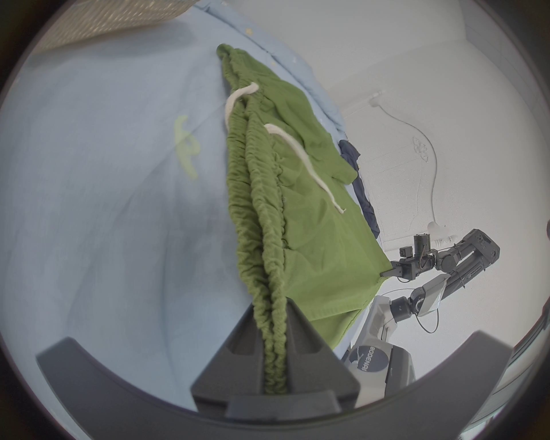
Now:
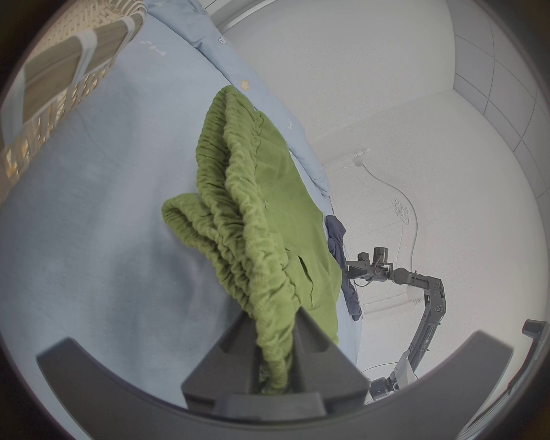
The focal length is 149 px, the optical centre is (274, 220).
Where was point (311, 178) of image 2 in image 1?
[323, 110]
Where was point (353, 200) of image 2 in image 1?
[371, 139]
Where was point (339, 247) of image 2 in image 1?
[352, 161]
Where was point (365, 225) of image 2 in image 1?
[384, 162]
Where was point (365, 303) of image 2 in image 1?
[386, 240]
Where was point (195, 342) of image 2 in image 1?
[223, 91]
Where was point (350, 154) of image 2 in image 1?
[365, 96]
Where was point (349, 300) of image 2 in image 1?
[365, 212]
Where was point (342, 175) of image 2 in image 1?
[358, 116]
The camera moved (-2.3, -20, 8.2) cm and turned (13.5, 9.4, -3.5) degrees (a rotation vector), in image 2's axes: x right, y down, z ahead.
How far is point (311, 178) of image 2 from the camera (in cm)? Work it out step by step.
Same point in image 1: (323, 110)
Lens distortion: too large to triangulate
Estimated depth ~ 81.2 cm
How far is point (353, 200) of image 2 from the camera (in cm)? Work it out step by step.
Same point in image 1: (371, 139)
Lens distortion: too large to triangulate
Estimated depth ~ 121.3 cm
